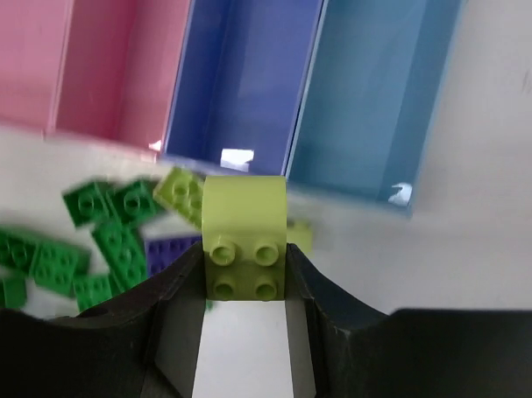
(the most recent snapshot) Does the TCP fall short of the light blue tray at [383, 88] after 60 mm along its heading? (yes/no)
Yes
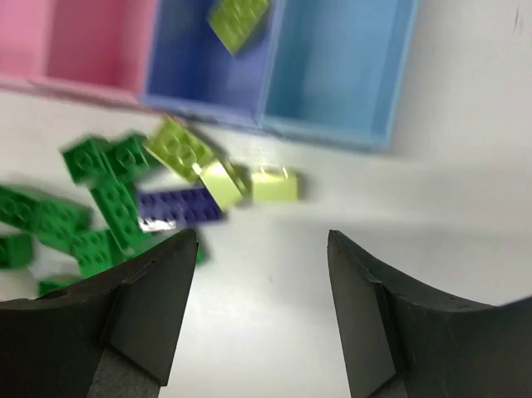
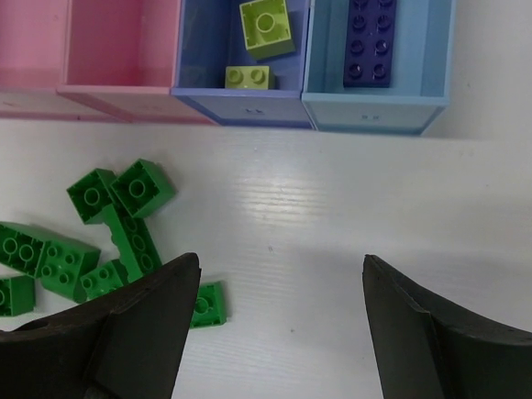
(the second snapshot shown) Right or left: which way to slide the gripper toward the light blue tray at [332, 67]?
Right
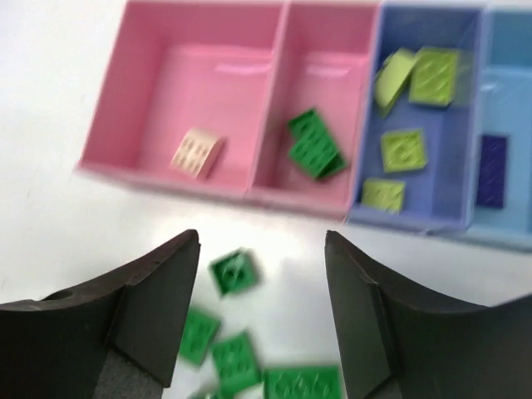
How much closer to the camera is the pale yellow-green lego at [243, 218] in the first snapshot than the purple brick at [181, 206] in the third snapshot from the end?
125 mm
